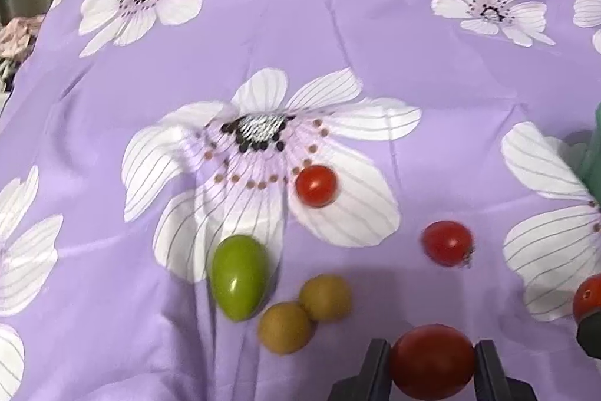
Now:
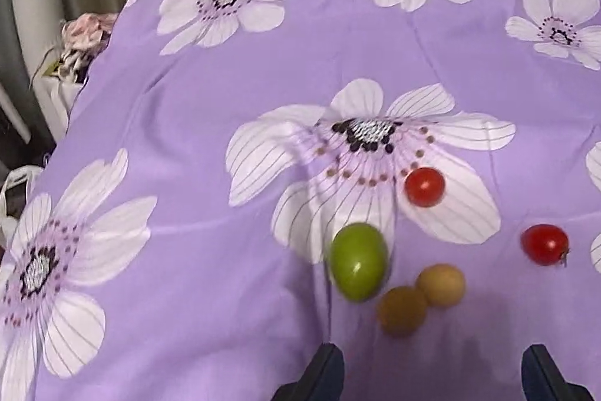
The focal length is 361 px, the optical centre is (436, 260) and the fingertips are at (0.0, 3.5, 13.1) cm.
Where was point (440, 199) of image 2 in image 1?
[333, 198]
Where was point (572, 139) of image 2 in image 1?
[489, 122]
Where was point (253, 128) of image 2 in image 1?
[147, 135]
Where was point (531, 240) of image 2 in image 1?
[431, 239]
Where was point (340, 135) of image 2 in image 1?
[228, 136]
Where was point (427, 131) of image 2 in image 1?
[321, 124]
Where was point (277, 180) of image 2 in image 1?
[163, 191]
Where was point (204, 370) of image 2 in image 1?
out of view
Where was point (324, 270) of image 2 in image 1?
[207, 288]
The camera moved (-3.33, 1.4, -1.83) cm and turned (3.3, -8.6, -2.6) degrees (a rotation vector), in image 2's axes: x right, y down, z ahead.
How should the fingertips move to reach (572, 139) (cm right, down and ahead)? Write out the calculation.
Match in image 1: (489, 122)
Lens distortion: too large to triangulate
Depth ≈ 29.1 cm
Right of the camera ≈ 12.0 cm
Down from the camera ≈ -10.7 cm
From the fingertips = (right, down, depth) - fingertips = (12.0, -10.7, 29.1) - (0.0, 3.5, 13.1) = (12.0, -14.2, 16.0) cm
Between the fingers? no
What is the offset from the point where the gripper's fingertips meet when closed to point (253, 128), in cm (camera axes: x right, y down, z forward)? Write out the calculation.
Match in image 1: (147, 135)
Lens distortion: too large to triangulate
Depth ≈ 22.8 cm
Right of the camera ≈ -13.5 cm
Down from the camera ≈ -9.7 cm
From the fingertips = (right, down, depth) - fingertips = (-13.5, -9.7, 22.8) - (0.0, 3.5, 13.1) = (-13.5, -13.2, 9.7) cm
Between the fingers? no
